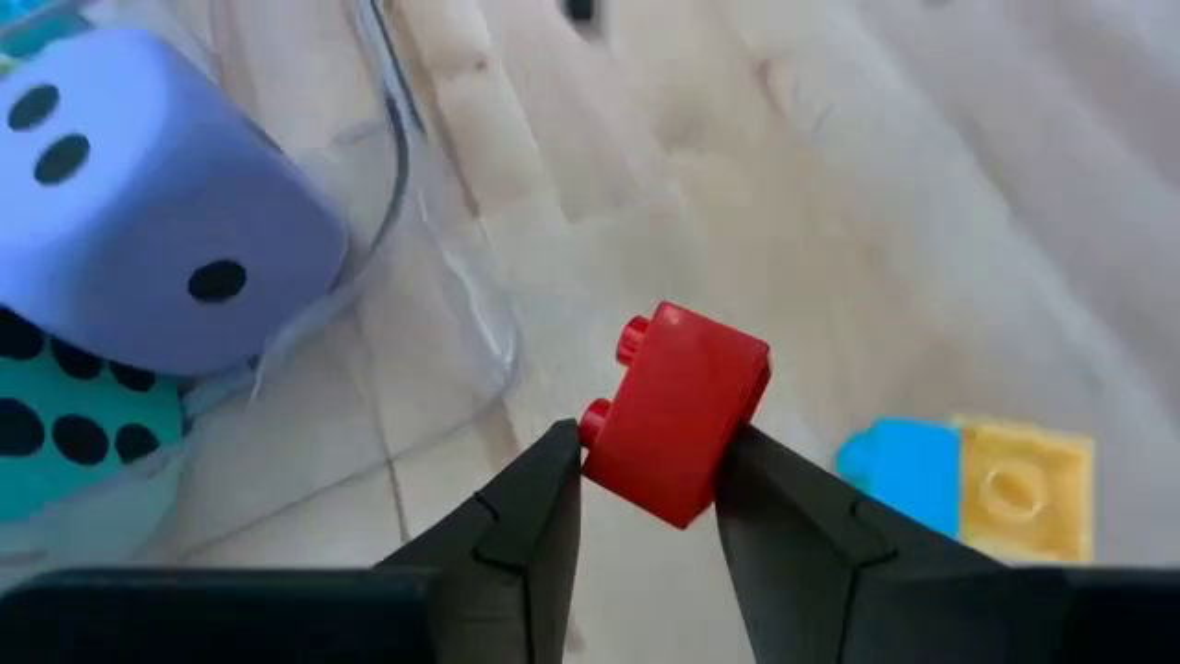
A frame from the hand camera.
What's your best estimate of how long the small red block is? About 3.2 cm.
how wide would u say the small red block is About 1.9 cm.
